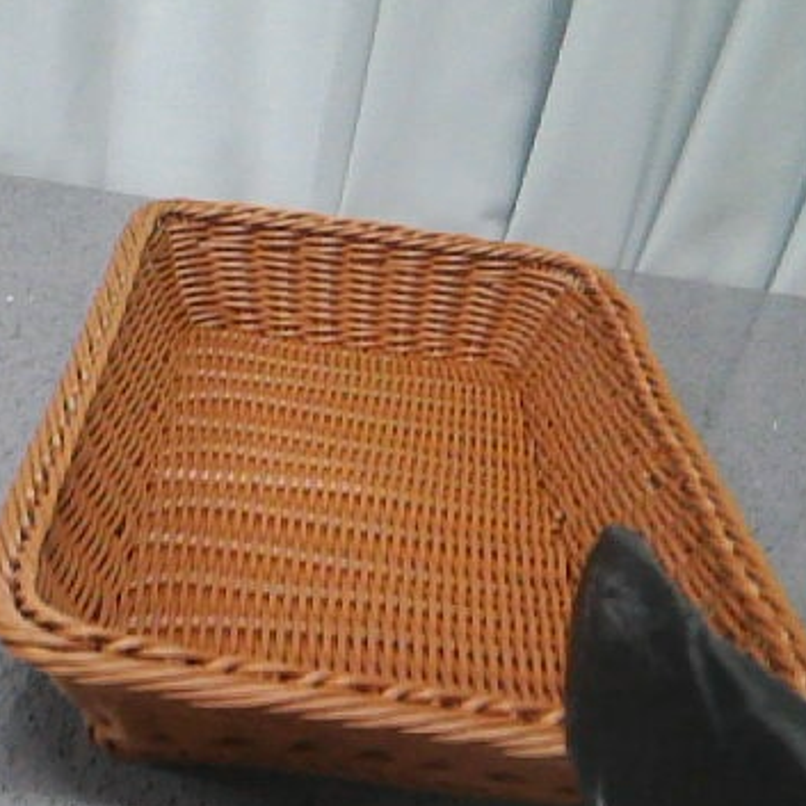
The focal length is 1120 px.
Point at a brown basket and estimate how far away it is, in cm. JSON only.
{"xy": [373, 510], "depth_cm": 45.4}
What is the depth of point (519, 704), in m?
0.294
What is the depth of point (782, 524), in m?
0.514
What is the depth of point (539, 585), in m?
0.428
